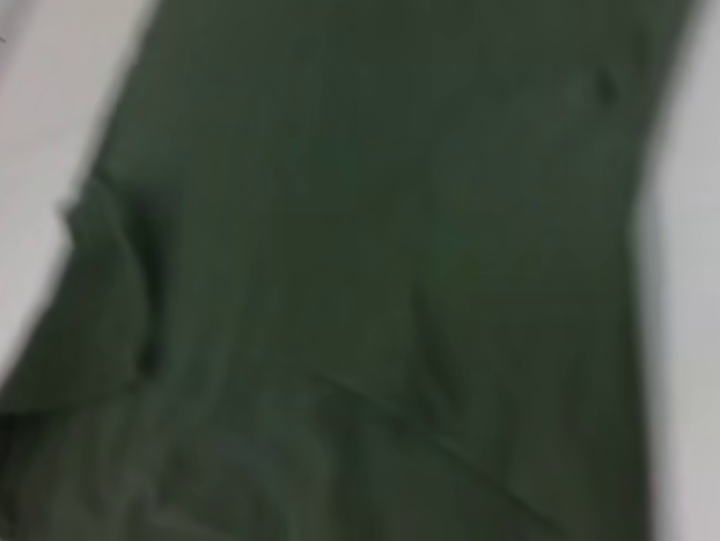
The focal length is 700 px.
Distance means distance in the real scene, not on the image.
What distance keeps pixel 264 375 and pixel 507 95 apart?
0.697 feet

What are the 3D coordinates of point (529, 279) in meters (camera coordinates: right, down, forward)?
(0.080, 0.004, 0.331)

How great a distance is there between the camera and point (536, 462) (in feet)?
0.969

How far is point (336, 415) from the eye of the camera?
0.371 m

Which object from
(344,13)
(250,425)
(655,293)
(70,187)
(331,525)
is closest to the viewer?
(655,293)

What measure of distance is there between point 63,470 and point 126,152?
0.950ft

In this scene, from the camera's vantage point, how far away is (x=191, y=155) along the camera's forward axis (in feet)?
1.891

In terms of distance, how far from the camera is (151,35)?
0.742 m

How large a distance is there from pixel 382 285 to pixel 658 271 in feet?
0.477

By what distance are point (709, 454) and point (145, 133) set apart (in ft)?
1.769

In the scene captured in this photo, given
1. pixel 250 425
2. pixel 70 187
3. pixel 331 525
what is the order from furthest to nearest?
pixel 70 187
pixel 250 425
pixel 331 525

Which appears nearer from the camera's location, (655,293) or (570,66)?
(655,293)

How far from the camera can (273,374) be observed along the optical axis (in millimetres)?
412

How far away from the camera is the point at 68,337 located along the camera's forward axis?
1.868 feet

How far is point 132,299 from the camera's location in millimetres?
538

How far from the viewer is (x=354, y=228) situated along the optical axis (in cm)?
42.0

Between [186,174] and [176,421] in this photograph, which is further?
[186,174]

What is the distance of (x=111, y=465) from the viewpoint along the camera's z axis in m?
0.473

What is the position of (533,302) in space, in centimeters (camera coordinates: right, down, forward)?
(8.0, 1.5, 32.6)

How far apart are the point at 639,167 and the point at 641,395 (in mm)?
106

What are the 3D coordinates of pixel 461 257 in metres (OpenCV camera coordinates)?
(0.052, -0.007, 0.362)

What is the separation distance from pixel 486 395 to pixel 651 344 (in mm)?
75

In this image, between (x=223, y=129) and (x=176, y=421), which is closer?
(x=176, y=421)
